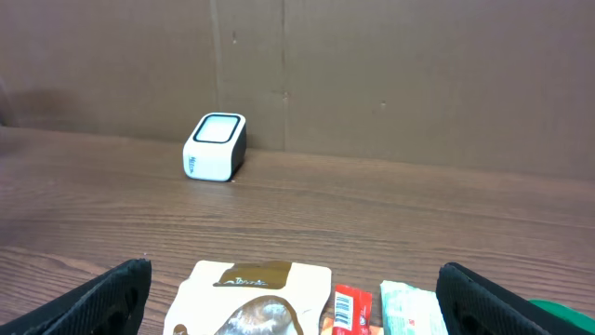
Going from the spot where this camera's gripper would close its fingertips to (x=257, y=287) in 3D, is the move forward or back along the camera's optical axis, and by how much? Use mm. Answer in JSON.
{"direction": "forward", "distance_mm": 194}

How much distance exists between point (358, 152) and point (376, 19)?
0.244 m

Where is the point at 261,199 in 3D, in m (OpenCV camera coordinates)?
(-0.052, 0.053, 0.478)

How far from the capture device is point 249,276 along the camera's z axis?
0.311 m

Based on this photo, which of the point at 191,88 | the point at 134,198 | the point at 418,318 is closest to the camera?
the point at 418,318

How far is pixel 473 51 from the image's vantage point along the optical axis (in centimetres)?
49.3

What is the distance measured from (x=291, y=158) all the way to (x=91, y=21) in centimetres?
50.9

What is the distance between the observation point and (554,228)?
413 mm

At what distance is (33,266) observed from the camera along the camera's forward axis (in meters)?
0.345

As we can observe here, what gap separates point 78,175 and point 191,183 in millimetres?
219

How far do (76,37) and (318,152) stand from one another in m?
0.582

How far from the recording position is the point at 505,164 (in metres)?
0.557

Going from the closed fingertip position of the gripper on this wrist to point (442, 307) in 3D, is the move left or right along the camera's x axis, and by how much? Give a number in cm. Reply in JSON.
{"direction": "right", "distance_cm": 4.6}

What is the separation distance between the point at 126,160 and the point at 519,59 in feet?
2.397

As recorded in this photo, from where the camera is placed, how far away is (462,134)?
55.2 cm

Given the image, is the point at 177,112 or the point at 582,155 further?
the point at 177,112

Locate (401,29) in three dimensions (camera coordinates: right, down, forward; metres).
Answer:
(0.179, -0.230, 0.504)

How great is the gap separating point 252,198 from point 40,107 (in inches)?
26.34

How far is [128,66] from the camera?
649 millimetres

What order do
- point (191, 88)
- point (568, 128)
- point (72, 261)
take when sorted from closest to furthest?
point (72, 261), point (568, 128), point (191, 88)

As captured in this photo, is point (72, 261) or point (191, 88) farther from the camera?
point (191, 88)

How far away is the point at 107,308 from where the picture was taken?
75 millimetres

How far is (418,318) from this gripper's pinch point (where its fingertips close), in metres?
0.219

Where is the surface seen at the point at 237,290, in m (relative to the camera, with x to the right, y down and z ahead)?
(-0.054, 0.117, 0.284)

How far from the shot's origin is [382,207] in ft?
1.504

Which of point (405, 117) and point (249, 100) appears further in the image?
point (249, 100)

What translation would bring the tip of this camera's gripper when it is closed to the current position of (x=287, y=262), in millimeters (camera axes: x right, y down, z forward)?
(-8, 75, 250)
